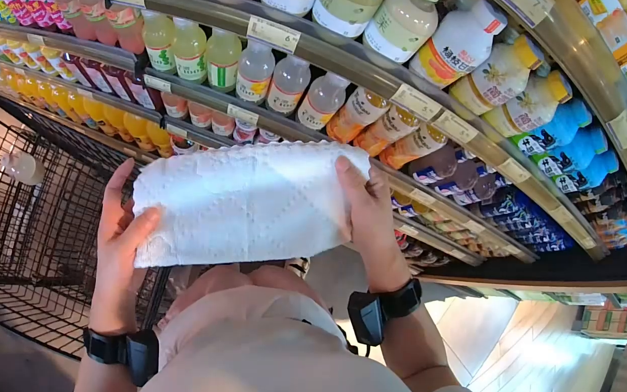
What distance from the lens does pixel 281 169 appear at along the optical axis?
311mm

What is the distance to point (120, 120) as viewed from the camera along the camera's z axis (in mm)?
878

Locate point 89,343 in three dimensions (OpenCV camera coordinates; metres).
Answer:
(-0.237, 0.168, 0.248)

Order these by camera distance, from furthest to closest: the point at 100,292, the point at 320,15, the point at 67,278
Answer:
the point at 67,278
the point at 320,15
the point at 100,292

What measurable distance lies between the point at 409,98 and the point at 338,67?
0.10 metres

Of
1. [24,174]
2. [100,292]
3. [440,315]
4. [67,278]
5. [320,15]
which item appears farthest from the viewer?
[440,315]

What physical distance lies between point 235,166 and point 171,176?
0.07m

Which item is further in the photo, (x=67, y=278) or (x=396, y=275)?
(x=67, y=278)

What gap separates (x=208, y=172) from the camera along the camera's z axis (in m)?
0.29

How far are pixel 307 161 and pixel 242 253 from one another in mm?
113

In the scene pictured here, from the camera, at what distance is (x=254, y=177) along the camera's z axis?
1.004 feet

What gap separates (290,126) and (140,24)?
0.35 meters

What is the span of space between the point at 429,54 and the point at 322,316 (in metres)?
0.39

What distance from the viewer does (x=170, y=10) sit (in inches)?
13.05

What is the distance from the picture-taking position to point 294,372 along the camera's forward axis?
0.23 metres

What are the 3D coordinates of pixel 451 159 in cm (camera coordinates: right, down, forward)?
(26.8, -6.8, 55.0)

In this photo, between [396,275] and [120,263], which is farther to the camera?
[396,275]

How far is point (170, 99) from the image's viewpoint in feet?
2.26

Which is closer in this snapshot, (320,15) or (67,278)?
(320,15)

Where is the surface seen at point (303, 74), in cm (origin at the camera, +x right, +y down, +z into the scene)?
(-1.0, -20.3, 49.7)

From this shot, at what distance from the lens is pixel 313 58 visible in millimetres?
372

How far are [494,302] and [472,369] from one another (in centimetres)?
40.3

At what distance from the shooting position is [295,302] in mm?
455
